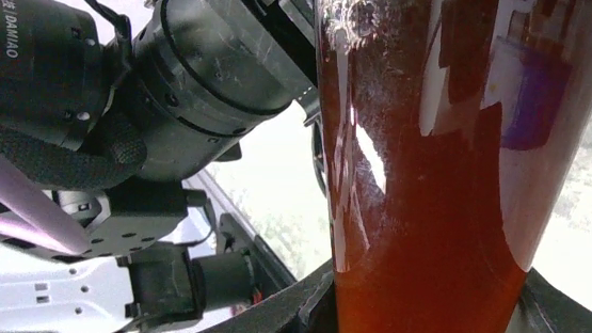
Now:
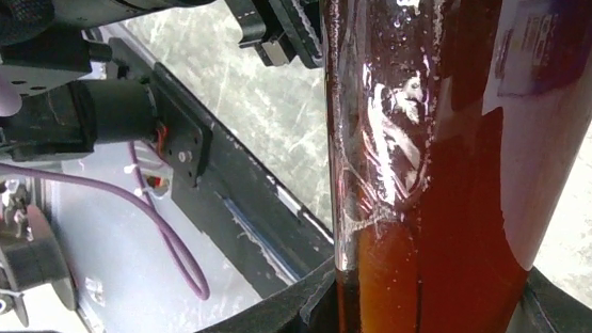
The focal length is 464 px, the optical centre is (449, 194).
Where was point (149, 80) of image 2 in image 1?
[250, 252]
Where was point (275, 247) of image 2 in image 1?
out of view
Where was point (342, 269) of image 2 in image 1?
on the gripper
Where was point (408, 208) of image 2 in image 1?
moved
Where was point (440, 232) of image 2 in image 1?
moved
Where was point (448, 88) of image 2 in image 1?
moved
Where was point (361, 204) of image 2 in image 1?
moved
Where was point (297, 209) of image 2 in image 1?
out of view
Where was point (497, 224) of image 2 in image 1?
on the gripper
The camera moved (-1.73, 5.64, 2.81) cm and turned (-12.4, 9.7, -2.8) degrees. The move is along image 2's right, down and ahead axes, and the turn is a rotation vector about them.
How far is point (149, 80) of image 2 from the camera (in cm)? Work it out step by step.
Same point in image 1: (250, 252)
Lens distortion: small
Without the rotation = (250, 252) rotated by (12.4, -9.7, 2.8) degrees = (149, 139)
Shift in y = 139 - 80 = 59 px
Pixels from centre = 139 - 194 = -55 px
Depth = (focal length * move down - pixels from centre * move ahead) / shift = (464 * 5.64 - (-55) * 2.81) / 59 = (2616.96 - (-154.55)) / 59 = 2771.51 / 59 = 47.0 cm
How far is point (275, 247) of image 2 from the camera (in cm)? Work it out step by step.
Same point in image 1: out of view, so can't triangulate
Estimated depth ~ 41.2 cm
